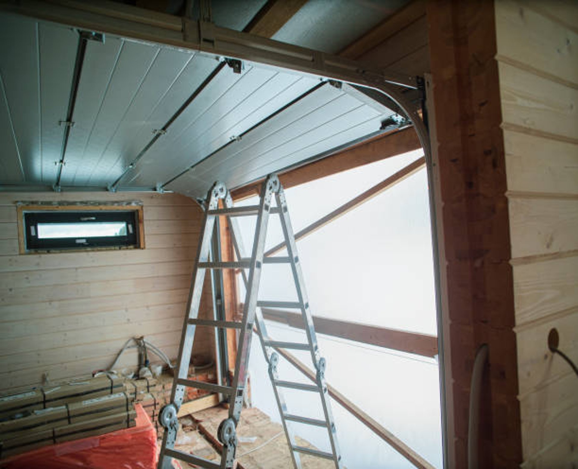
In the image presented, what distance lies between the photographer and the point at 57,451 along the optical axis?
2.66 metres

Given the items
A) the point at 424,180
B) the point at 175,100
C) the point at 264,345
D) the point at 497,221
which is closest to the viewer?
the point at 497,221

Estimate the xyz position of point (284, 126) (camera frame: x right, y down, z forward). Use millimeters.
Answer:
(-28, -611, 2133)

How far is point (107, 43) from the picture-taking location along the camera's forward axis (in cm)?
125

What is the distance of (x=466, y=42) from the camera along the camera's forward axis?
0.99 metres

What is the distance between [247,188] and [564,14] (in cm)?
322

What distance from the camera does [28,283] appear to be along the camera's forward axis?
12.6ft

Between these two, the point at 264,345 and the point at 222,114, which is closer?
the point at 222,114

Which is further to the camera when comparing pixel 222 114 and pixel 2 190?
pixel 2 190

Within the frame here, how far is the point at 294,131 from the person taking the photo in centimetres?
224

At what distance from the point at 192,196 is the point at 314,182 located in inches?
73.7

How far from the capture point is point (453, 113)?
1.02 m

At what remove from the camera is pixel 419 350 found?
7.20 ft

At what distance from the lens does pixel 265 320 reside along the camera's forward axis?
3799 mm

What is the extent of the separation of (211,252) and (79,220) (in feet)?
4.79

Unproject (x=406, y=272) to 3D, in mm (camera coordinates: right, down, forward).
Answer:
(722, 236, 2312)

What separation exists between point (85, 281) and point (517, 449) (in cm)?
421

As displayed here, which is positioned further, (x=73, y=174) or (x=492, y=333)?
(x=73, y=174)

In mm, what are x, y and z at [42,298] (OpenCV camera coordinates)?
(-2542, 659, 3881)

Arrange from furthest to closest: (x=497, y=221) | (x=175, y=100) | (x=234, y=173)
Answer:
(x=234, y=173)
(x=175, y=100)
(x=497, y=221)

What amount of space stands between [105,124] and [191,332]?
126 centimetres

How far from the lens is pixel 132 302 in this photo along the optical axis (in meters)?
4.32

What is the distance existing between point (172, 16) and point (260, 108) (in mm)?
804
